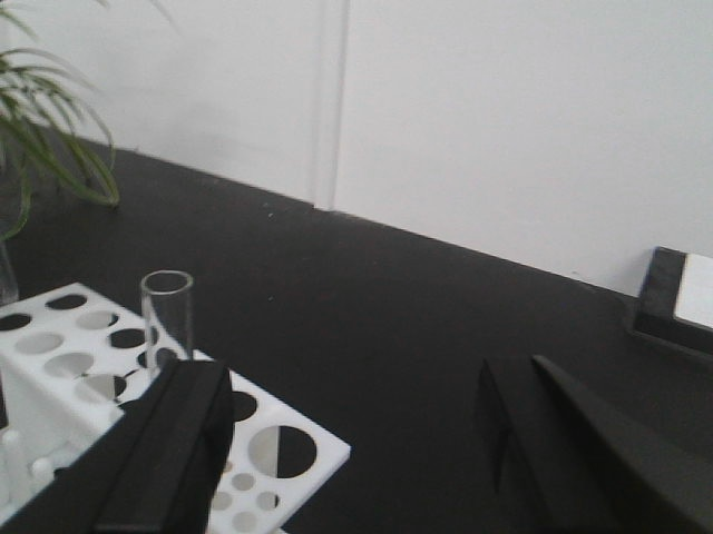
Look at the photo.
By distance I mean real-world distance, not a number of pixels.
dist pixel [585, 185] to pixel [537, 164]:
0.060 m
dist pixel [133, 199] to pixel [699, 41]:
0.709 m
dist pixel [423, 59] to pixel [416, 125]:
0.082 m
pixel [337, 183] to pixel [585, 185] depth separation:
0.166 m
